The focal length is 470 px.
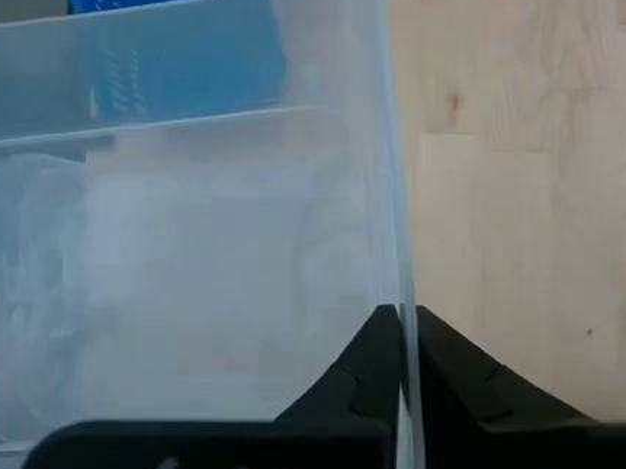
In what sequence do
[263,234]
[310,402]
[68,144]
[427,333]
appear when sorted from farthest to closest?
1. [68,144]
2. [263,234]
3. [427,333]
4. [310,402]

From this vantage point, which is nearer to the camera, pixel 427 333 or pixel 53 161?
pixel 427 333

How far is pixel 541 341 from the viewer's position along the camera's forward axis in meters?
0.307

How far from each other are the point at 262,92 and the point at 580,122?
0.222 m

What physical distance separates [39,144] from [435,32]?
0.261 metres

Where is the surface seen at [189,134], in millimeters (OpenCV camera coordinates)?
(-65, -53, 260)

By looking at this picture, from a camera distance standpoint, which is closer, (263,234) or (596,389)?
(263,234)

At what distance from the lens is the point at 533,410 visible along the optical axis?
5.8 cm

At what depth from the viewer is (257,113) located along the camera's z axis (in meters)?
0.255

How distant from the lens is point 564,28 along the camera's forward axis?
321mm

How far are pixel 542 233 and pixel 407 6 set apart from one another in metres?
0.187

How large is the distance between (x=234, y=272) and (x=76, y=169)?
0.106 metres

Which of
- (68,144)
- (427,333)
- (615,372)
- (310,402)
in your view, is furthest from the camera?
(615,372)

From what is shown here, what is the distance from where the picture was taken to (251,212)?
25.0cm

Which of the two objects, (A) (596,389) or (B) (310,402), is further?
(A) (596,389)

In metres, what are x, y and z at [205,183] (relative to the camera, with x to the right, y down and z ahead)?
(-0.056, -0.027, 0.255)

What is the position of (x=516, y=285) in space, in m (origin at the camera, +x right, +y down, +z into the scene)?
(0.140, 0.035, 0.312)

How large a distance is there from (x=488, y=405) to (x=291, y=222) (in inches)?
7.59

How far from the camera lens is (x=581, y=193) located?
311 mm

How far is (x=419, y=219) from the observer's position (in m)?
0.322

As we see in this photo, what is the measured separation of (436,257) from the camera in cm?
31.9

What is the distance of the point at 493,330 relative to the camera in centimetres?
31.1

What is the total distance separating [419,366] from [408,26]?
30.6cm
